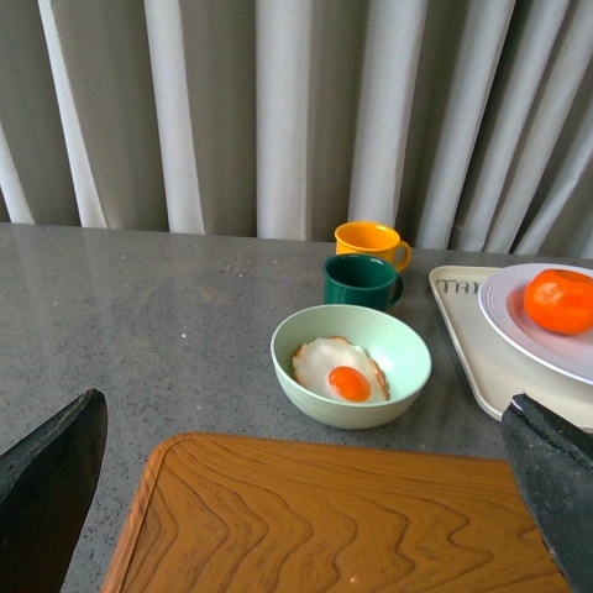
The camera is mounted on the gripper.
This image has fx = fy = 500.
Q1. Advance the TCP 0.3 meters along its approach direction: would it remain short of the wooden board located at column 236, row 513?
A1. No.

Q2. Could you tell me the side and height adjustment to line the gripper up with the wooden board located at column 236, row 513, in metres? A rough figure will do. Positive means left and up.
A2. [0.02, -0.21]

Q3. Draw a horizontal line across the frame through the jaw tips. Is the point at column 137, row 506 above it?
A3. No.

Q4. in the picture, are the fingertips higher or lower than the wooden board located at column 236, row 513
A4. Higher.

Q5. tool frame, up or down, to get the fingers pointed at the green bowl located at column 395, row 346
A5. down

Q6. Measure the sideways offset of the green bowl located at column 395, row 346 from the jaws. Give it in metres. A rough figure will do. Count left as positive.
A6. -0.12

